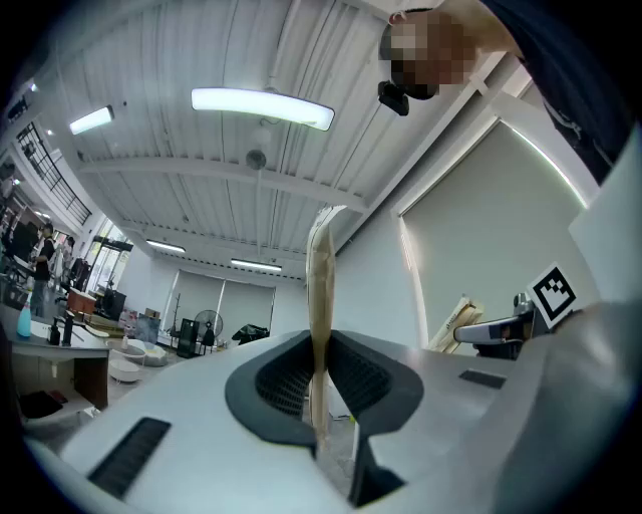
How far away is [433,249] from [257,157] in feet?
6.55

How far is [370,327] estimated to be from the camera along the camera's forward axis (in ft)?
5.87

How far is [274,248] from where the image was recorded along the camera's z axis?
351.7 cm

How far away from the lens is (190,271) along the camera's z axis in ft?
13.88

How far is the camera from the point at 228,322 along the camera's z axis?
428.8 cm

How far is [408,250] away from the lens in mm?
1632

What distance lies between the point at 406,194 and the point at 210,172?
8.009 feet

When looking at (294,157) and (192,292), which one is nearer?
(294,157)

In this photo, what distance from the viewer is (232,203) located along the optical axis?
7.357 feet

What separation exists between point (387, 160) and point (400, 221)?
80.2 cm

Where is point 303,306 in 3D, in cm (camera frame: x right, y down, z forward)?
(-62.3, 176.2, 512.6)

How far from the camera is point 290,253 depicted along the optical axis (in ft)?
11.88

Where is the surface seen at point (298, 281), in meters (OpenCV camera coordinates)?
(-0.836, 0.924, 5.461)

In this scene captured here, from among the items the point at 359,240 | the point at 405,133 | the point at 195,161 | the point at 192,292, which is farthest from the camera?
the point at 192,292

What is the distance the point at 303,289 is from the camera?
5.40m

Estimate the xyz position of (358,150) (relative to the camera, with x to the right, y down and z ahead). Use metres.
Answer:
(0.433, -1.236, 1.523)

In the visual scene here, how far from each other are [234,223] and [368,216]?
2477mm

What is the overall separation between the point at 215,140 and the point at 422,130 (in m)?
2.33

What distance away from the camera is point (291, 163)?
169.0 cm

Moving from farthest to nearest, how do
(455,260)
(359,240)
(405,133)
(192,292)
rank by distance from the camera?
(192,292) > (359,240) > (405,133) > (455,260)

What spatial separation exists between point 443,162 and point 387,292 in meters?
1.59

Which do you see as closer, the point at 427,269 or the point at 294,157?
the point at 427,269

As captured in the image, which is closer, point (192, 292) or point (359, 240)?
point (359, 240)
